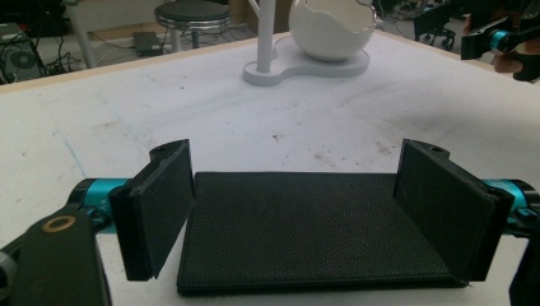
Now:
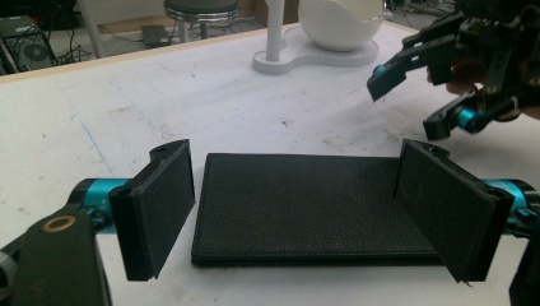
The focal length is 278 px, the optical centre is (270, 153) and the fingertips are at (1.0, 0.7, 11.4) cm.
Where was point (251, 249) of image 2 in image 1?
[240, 277]
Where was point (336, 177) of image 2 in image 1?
[328, 196]
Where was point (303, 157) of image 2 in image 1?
[295, 174]
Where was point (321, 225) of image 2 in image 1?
[313, 248]
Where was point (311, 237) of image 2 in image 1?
[302, 262]
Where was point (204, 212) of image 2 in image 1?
[191, 236]
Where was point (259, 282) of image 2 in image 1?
out of view
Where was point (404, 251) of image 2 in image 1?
[399, 275]
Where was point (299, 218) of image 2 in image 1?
[290, 242]
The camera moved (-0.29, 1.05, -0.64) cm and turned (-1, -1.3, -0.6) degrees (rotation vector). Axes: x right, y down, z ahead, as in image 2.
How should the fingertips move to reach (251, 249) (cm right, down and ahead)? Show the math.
Match in image 1: (240, 277)
Lens distortion: small
With the camera's turn undone = (240, 277) rotated by (1, 1.3, 0.6) degrees = (245, 271)
Parallax in y = 271 - 249 = 22 px
Pixels from centre = 271 - 153 = 118 px
Depth = (focal length * move down - pixels from centre * move ahead) / parallax = (278 * 1.05 - 118 * (-0.64)) / 22 = (291.9 - (-75.52)) / 22 = 367.42 / 22 = 16.7 cm
Right of the camera = (x - centre x) * depth / focal length = (251 - 270) * 16.7 / 278 = -1.1 cm
Down from the camera = (y - centre y) * depth / focal length = (249 - 153) * 16.7 / 278 = 5.8 cm
From the fingertips = (right, down, depth) - fingertips = (-1.1, 5.8, 16.7) - (1.0, 0.7, 11.4) = (-2.1, 5.1, 5.3) cm
Would the fingertips close on that exact spot? no
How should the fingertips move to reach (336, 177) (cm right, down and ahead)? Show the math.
Match in image 1: (328, 196)
Lens distortion: small
With the camera's turn undone = (328, 196) rotated by (1, 1.3, 0.6) degrees = (334, 192)
Parallax in y = 192 - 177 = 15 px
Pixels from centre = 192 - 153 = 39 px
Depth = (focal length * move down - pixels from centre * move ahead) / parallax = (278 * 1.05 - 39 * (-0.64)) / 15 = (291.9 - (-24.96)) / 15 = 316.86 / 15 = 21.1 cm
Right of the camera = (x - centre x) * depth / focal length = (336 - 270) * 21.1 / 278 = 5.0 cm
Down from the camera = (y - centre y) * depth / focal length = (177 - 153) * 21.1 / 278 = 1.8 cm
From the fingertips = (right, down, depth) - fingertips = (5.0, 1.8, 21.1) - (1.0, 0.7, 11.4) = (4.0, 1.1, 9.7) cm
Would the fingertips close on that exact spot? no
